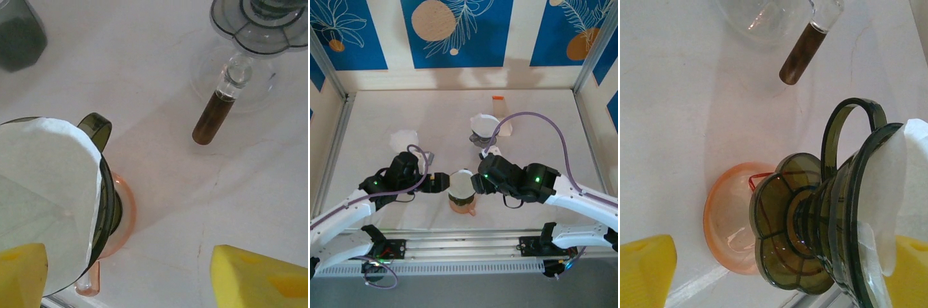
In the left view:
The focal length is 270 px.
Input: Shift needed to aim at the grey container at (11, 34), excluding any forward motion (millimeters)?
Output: left: 139mm; up: 68mm
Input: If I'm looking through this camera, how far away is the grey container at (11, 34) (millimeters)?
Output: 312mm
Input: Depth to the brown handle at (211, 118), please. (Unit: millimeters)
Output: 252mm
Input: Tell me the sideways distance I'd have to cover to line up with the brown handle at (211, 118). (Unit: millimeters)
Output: right: 79mm
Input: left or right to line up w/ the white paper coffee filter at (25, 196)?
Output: left
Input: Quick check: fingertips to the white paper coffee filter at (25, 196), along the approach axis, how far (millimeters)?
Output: 93mm
